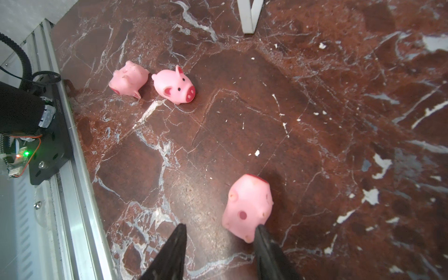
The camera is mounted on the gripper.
Question for the scene: gripper goes 2 inches ahead in its facing direction — is the tiny pink pig near [129, 79] still beyond it? Yes or no?
=> yes
How far ahead of the fingertips is the small pink rubbery toy pig near [173, 85], measured along the gripper's pointing direction?
=> roughly 4.3 inches
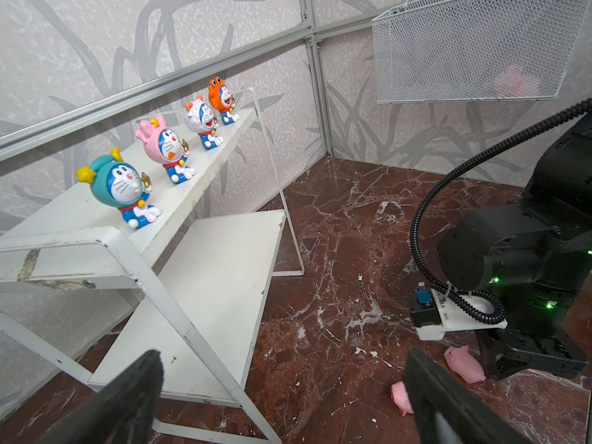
Question for the scene: gripper goes 10 inches ahead in its facing direction — is the pink pig near [463, 364] still beyond it? Yes or no?
=> no
How far ahead of the fingertips is the orange crab-hatted figurine near [222, 99], measured along the gripper's pointing direction?
=> roughly 10.7 inches
